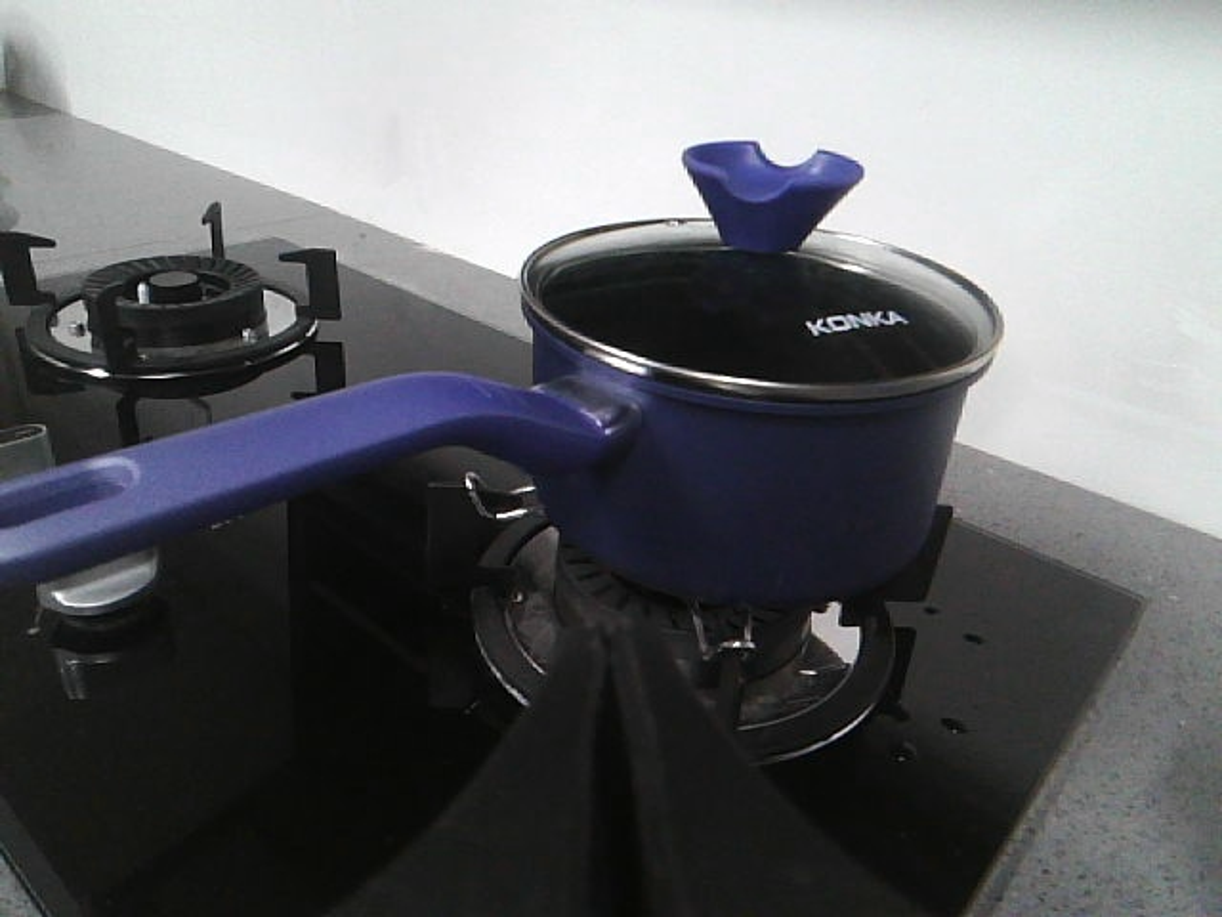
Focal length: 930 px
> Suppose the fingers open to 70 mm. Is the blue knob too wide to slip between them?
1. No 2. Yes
1
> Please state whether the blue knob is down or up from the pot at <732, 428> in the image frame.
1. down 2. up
2
